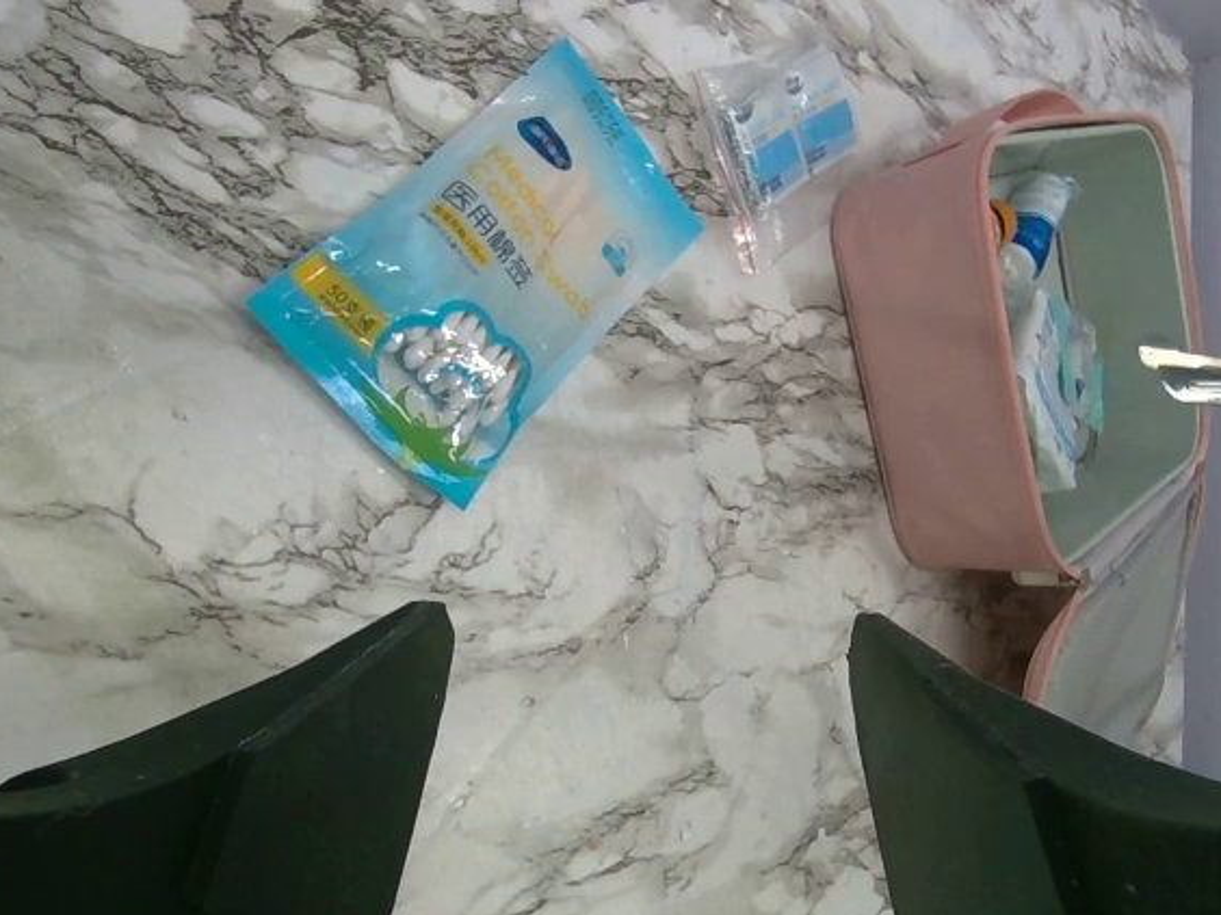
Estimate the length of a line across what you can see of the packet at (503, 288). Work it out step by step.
Real span ~ 8.6 cm
Endpoints: (412, 178), (570, 369)
Span in the image = sqrt((570 - 412)**2 + (369 - 178)**2) = 248 px
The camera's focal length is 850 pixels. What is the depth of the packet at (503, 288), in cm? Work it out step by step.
Depth = focal length * real span / span in the image = 850 * 8.6 / 248 = 29.5 cm
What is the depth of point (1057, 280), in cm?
58.7
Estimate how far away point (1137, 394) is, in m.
0.583
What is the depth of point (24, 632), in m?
0.227
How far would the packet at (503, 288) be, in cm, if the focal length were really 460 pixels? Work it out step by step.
Depth = focal length * real span / span in the image = 460 * 8.6 / 248 = 16.0 cm
